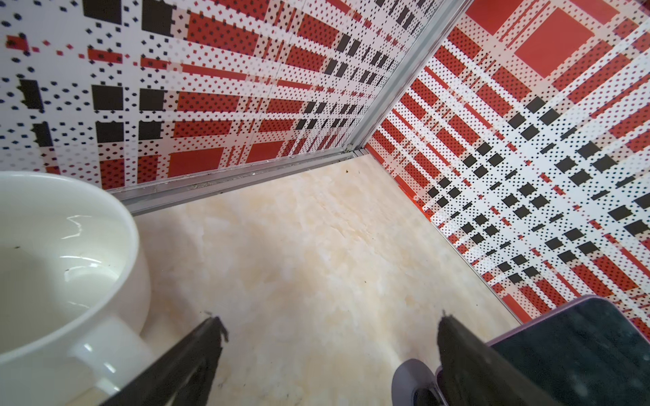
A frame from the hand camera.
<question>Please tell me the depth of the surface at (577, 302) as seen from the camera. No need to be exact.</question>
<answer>18 centimetres</answer>
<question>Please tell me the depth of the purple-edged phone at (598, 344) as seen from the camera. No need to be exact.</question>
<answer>17 centimetres</answer>
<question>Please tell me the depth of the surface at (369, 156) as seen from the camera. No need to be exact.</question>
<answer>56 centimetres</answer>
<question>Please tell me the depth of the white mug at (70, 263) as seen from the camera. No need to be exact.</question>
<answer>15 centimetres</answer>
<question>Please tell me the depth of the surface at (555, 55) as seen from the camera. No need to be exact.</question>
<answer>38 centimetres</answer>
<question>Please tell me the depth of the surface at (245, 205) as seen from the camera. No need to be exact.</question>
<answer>28 centimetres</answer>
